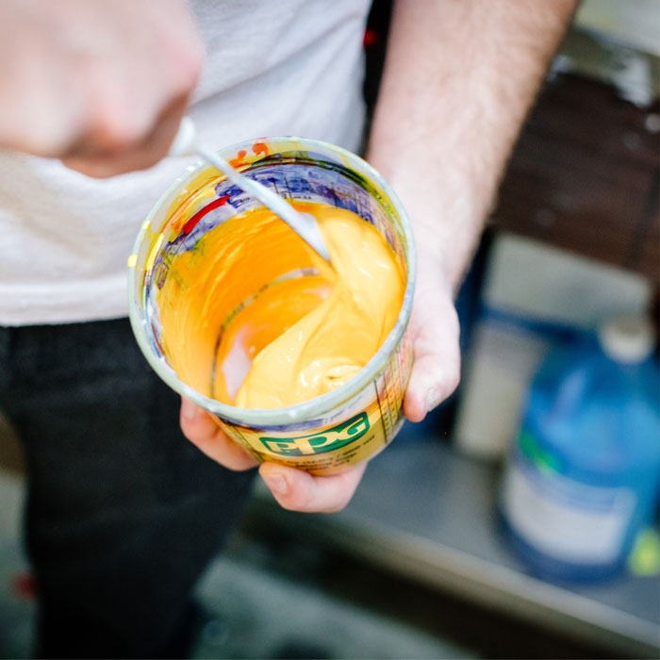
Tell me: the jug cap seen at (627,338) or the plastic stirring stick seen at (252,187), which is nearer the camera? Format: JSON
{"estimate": "plastic stirring stick"}
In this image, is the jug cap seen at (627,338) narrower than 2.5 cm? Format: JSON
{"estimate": false}
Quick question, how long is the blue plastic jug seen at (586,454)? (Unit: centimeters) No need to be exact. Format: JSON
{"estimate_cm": 23}
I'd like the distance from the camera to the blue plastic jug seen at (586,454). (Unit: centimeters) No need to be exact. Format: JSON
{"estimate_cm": 90}
